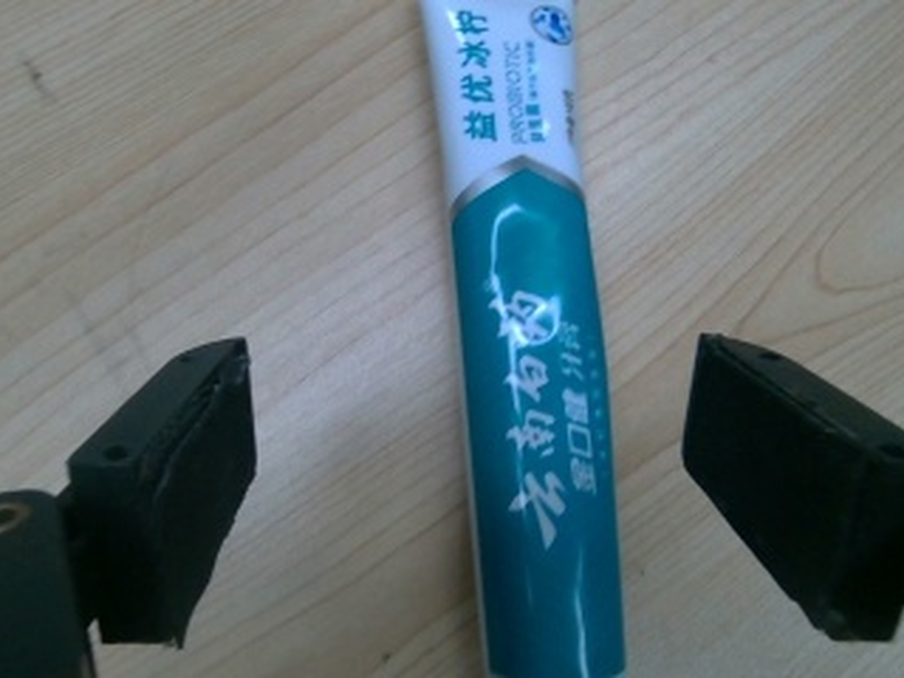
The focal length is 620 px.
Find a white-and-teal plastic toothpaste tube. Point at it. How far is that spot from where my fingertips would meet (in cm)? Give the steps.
Where the fingertips would meet: at (459, 379), depth: about 11.4 cm
White-and-teal plastic toothpaste tube: at (501, 40), depth: about 15.8 cm
Ahead = object depth - fingertip depth = 15.8 - 11.4 = 4.4 cm
Right of the fingertips: about 1.5 cm
Down from the fingertips: about -8.5 cm
Distance = sqrt(ahead^2 + right^2 + down^2) = sqrt(4.4^2 + 1.5^2 + (-8.5)^2) = 9.7 cm
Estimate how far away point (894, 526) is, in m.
0.068
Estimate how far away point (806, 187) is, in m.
0.166
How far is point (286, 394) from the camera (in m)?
0.160
